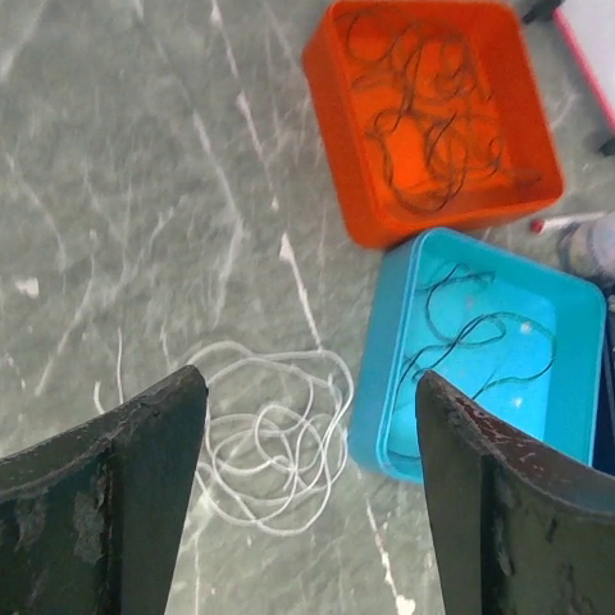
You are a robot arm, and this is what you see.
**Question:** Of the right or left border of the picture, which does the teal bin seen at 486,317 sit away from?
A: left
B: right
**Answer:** A

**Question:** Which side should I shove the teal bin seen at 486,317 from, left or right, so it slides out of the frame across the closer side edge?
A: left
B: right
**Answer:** A

